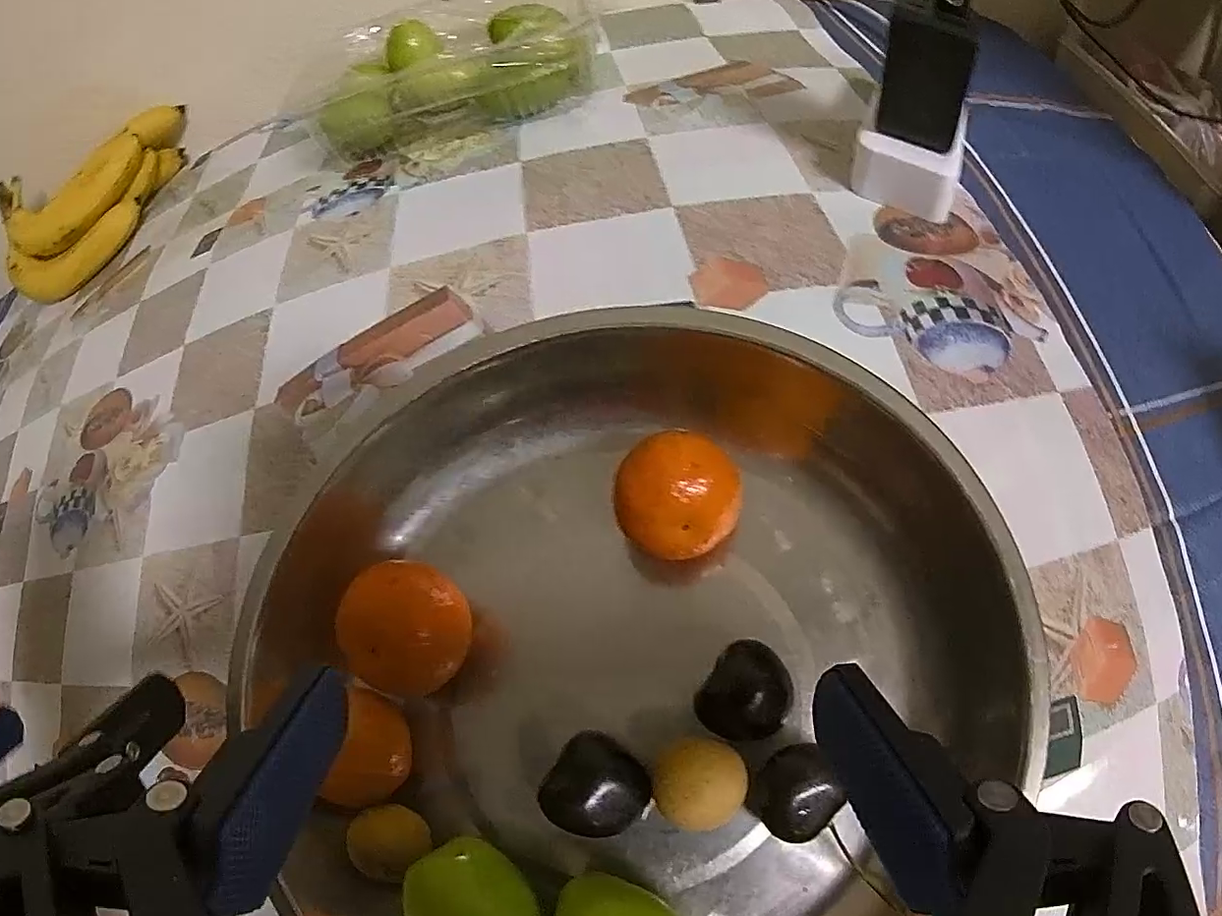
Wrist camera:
<question>Suppose a robot drags the steel bowl seen at (x=871, y=547) a little to the left. Relative to the image, is that toward the centre or away from the centre?</question>
<answer>Toward the centre.</answer>
<question>Would you need to subtract from the steel bowl seen at (x=871, y=547)'s x-coordinate to reach the centre's x?</question>
<answer>Yes.</answer>
